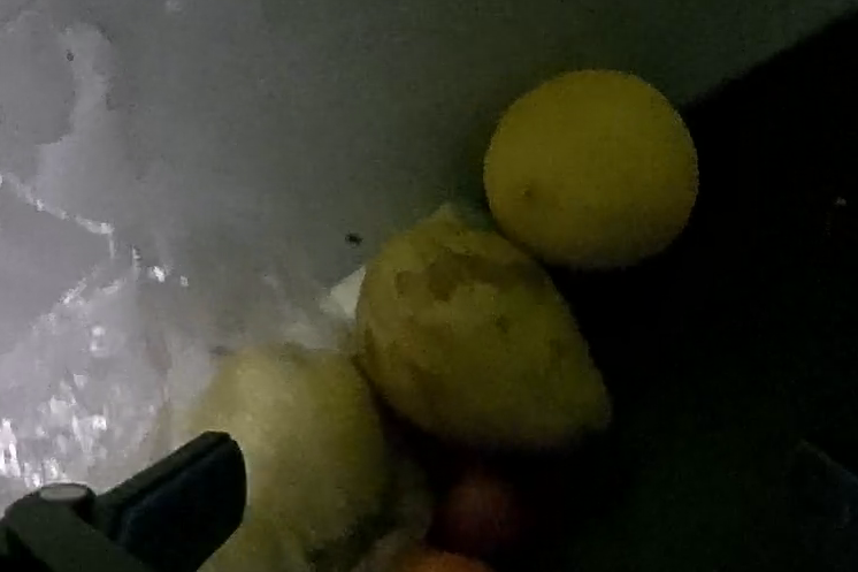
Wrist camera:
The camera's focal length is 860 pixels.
30 millimeters wide hole, the yellow fruit at (590, 161) pass or not
A) Yes
B) No
B
distance from camera to the yellow fruit at (590, 161)?
A) 296 millimeters
B) 148 millimeters
C) 209 millimeters
C
